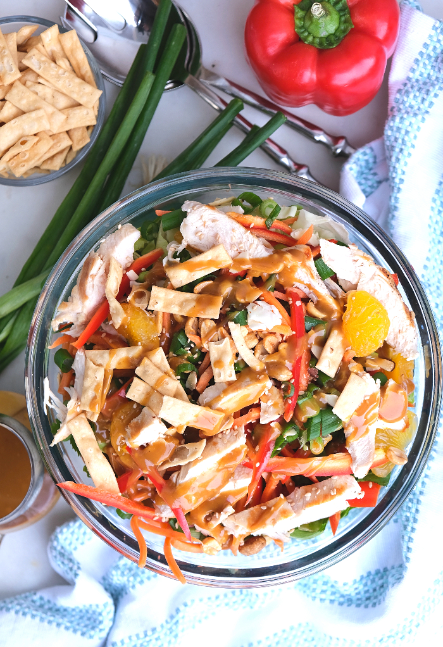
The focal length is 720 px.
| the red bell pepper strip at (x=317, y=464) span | 0.080m |
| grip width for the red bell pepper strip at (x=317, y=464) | 0.011m |
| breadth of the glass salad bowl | 0.263m |
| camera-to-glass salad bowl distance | 0.465m |
